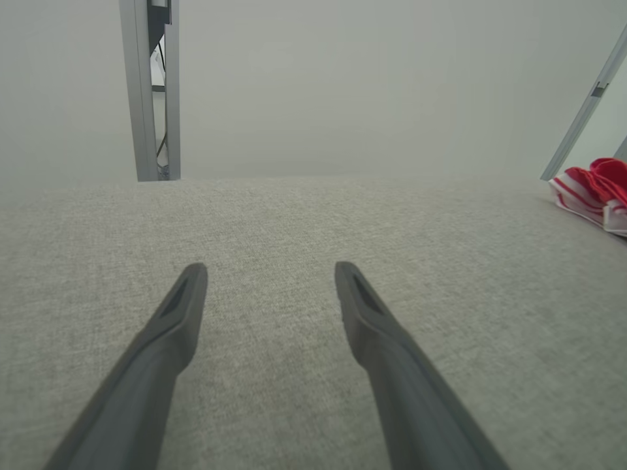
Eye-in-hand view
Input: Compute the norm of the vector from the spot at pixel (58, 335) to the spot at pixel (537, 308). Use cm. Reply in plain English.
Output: As the crow flies, the spot at pixel (58, 335) to the spot at pixel (537, 308) is 21.2 cm.
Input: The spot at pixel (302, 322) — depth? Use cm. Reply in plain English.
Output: Looking through the camera, the spot at pixel (302, 322) is about 12.8 cm away.
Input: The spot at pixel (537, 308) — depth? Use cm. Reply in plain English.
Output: In this image, the depth of the spot at pixel (537, 308) is roughly 17.0 cm.
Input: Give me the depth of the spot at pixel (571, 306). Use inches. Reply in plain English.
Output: Relative to the camera, the spot at pixel (571, 306) sits at a depth of 7.0 in.
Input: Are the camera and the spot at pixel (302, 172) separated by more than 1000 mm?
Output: no
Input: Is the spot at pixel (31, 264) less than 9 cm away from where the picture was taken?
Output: no
